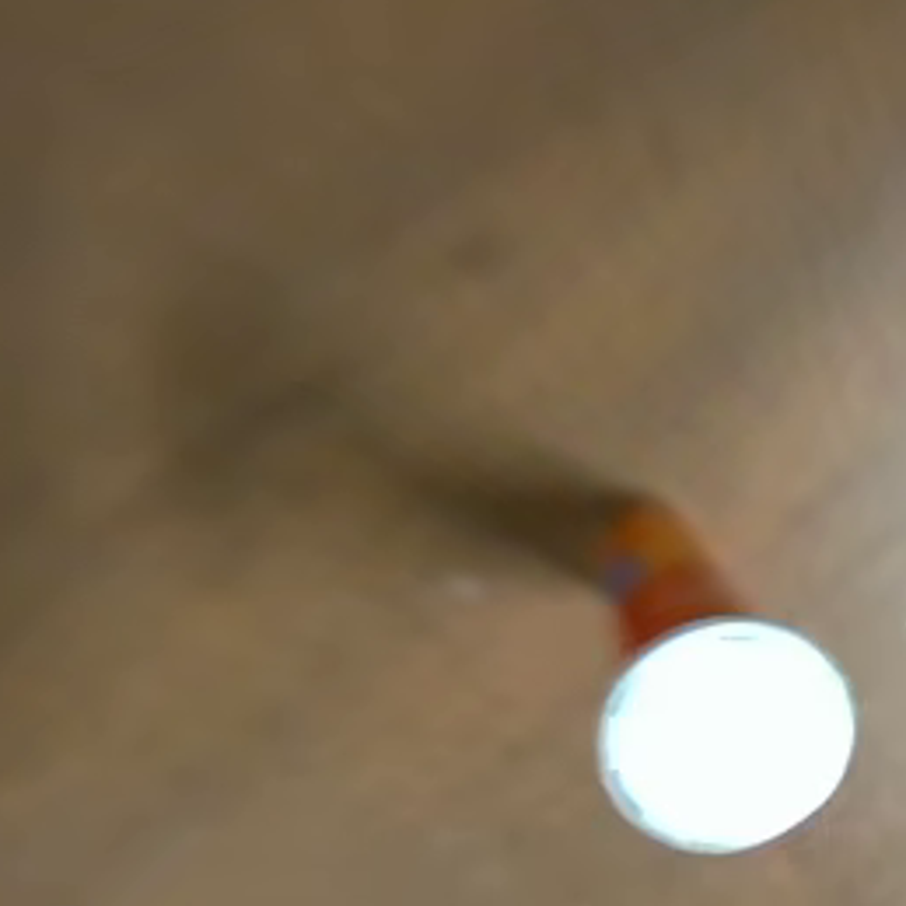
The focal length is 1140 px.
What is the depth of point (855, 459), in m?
0.294
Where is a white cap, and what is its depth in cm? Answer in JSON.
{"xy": [725, 732], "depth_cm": 16.2}
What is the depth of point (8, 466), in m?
0.301
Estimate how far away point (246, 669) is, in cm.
30.9
